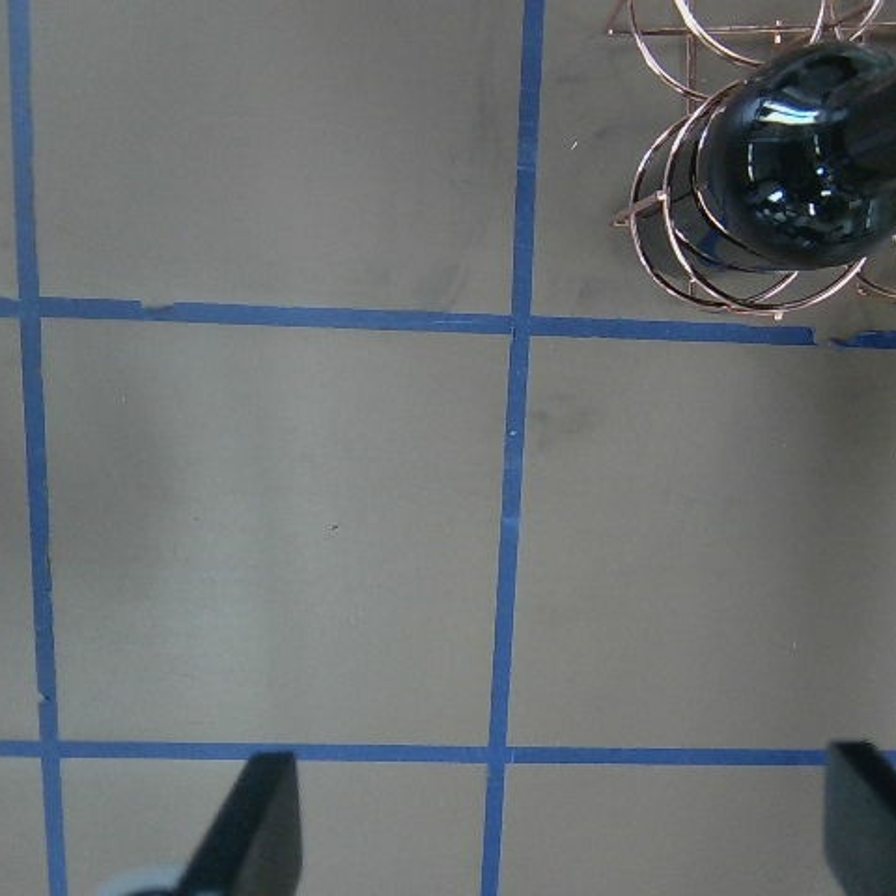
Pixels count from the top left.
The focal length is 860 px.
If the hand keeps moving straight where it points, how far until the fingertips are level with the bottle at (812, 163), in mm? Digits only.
111
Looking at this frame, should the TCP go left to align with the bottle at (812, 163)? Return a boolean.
False
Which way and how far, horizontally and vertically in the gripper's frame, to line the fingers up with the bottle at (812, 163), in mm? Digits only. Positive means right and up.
[84, 135]
